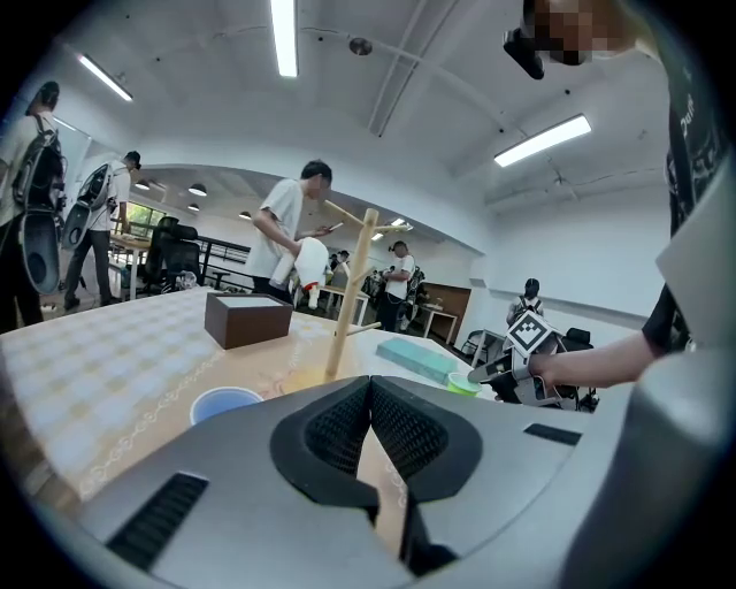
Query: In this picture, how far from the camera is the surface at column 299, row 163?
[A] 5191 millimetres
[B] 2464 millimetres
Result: [B] 2464 millimetres
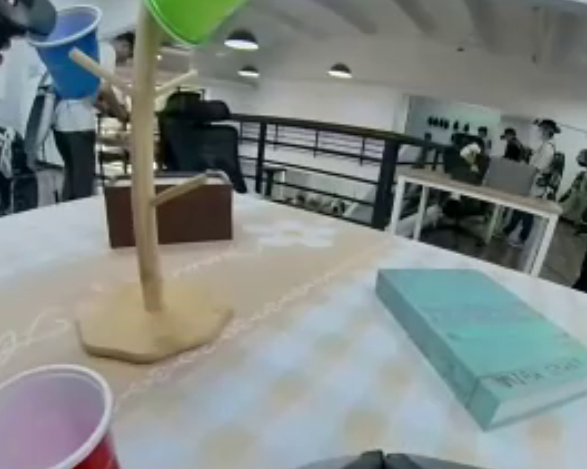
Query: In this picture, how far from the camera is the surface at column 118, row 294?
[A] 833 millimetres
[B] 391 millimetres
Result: [B] 391 millimetres
